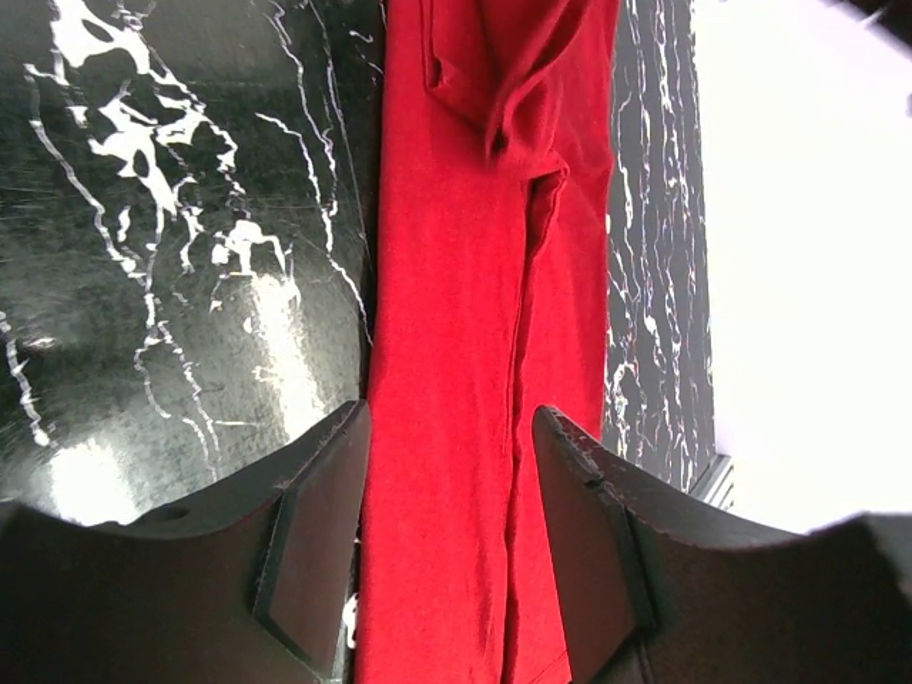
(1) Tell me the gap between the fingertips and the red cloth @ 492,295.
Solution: 0.201 m.
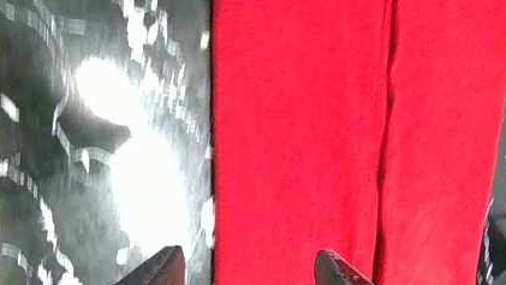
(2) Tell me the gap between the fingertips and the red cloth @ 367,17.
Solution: 0.200 m.
